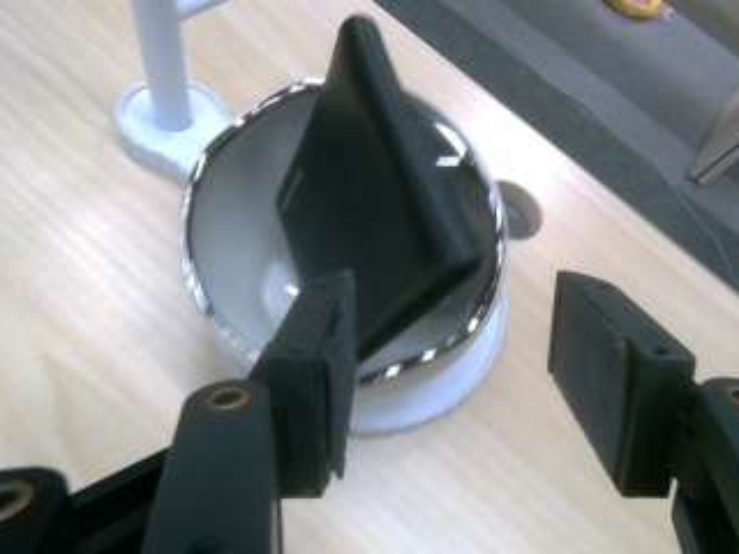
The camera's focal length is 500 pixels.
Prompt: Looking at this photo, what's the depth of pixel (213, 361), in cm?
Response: The depth is 25.2 cm.

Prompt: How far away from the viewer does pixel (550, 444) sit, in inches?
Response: Its depth is about 10.6 in.

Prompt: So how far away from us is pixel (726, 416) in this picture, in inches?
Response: That's 2.3 in.

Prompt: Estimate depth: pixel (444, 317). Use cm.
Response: Roughly 19.0 cm.

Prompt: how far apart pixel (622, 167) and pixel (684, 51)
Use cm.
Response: Straight line: 76.0 cm.

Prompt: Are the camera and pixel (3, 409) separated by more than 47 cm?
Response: no

